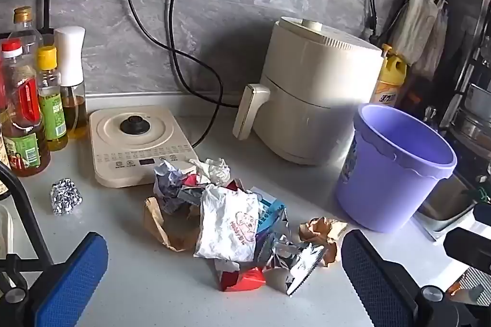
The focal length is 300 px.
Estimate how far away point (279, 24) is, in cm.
51.4
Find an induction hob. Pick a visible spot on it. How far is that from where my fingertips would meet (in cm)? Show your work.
Where the fingertips would meet: pixel (222, 228), depth ≈ 13.1 cm
Induction hob: pixel (140, 144), depth ≈ 48.5 cm
Ahead = object depth − fingertip depth = 48.5 − 13.1 = 35.4 cm
Right of the fingertips ≈ -13.9 cm
Down from the fingertips ≈ -4.7 cm
Total distance = √(ahead² + right² + down²) = √(35.4² + (-13.9)² + (-4.7)²) = 38.3 cm
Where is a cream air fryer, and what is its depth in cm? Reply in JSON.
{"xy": [314, 84], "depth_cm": 46.7}
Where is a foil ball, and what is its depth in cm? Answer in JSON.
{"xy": [65, 198], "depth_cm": 35.2}
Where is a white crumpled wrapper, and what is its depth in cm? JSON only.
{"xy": [228, 223], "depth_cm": 35.4}
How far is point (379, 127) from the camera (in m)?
0.490
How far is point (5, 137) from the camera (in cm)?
35.5
